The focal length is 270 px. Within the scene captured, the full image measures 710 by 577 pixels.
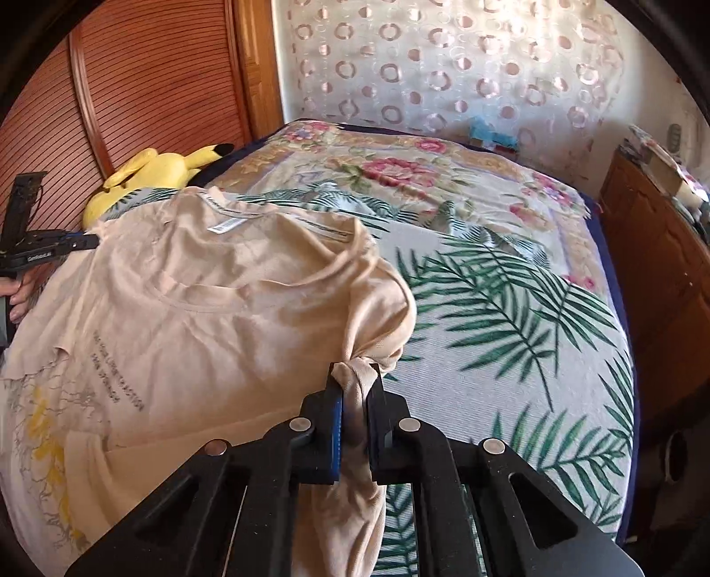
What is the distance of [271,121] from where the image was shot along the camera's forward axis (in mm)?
1708

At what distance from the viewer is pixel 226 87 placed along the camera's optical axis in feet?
2.690

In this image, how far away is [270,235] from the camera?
0.564ft

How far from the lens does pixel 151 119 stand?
602mm

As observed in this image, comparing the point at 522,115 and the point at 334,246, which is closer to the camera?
the point at 334,246

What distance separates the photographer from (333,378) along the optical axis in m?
0.104

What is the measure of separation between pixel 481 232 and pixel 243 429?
2.019 ft

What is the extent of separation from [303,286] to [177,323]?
0.249ft

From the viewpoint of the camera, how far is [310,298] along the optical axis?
0.139 m

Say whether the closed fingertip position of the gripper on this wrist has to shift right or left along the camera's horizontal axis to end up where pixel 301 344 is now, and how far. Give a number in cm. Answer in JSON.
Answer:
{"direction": "left", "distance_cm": 2.5}

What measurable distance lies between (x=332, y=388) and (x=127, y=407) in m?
0.112

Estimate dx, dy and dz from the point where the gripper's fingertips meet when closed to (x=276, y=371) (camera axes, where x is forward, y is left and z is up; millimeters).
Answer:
(-15, 34, 6)

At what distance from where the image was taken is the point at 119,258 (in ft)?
0.573

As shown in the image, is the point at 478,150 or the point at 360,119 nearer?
the point at 478,150

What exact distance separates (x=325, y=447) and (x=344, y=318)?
7.0cm

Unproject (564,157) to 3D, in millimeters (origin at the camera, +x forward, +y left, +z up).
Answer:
(1149, -1317, 897)

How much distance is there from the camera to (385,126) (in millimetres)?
1603

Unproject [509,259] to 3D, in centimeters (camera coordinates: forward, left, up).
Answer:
(16.0, -10.4, 2.8)

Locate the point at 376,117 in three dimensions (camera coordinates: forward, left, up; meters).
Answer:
(1.579, -0.161, 1.257)

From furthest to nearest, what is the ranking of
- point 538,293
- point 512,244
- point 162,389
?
point 512,244 → point 538,293 → point 162,389

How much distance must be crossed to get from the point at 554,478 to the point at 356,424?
0.312 feet

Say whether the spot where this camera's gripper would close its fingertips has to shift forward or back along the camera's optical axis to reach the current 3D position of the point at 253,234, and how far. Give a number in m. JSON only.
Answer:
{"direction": "forward", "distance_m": 0.044}

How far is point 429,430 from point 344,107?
208.2cm

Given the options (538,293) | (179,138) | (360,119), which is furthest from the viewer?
(360,119)

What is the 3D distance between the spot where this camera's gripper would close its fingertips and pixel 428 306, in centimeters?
5.1

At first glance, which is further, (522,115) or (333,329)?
(522,115)

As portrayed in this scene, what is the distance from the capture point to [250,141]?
1.099 meters
